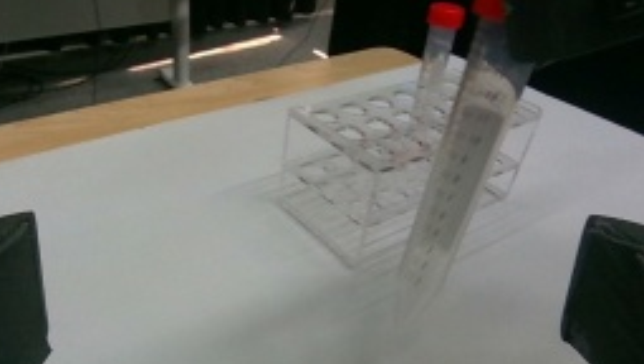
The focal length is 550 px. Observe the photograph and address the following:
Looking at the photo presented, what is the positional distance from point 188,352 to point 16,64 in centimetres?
205.8

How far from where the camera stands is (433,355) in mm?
289

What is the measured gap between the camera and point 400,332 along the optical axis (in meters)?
0.30

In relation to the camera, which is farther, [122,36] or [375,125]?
[122,36]

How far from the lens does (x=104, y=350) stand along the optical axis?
257mm

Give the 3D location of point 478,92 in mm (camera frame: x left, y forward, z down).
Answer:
(-43, 160, -25)

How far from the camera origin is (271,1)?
8.518 ft

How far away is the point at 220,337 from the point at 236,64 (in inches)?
79.75

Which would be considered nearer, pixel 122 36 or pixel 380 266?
pixel 380 266

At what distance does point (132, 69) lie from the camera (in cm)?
203.9

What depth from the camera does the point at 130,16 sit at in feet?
5.82

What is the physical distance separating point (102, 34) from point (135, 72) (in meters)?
0.29

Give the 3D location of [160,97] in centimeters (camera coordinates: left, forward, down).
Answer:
(16.4, 54.3, -8.5)

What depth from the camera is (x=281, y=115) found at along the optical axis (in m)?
0.50

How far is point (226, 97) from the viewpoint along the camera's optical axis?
0.56 metres

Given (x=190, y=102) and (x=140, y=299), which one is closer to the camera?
(x=140, y=299)

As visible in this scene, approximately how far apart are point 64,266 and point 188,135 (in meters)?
0.18
